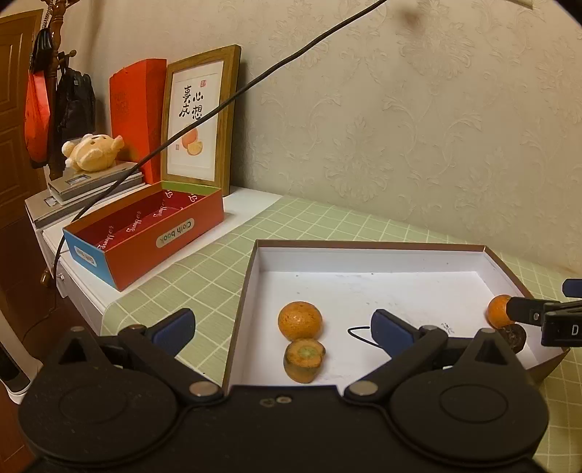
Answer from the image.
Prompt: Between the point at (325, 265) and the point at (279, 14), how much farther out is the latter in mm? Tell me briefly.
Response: 81 mm behind.

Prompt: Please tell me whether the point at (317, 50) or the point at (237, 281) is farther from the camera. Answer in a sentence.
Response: The point at (317, 50) is more distant.

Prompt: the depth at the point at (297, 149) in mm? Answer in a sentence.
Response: Its depth is about 543 mm.

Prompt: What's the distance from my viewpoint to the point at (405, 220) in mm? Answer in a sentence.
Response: That's 488 mm.

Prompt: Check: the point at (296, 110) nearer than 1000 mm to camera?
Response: Yes

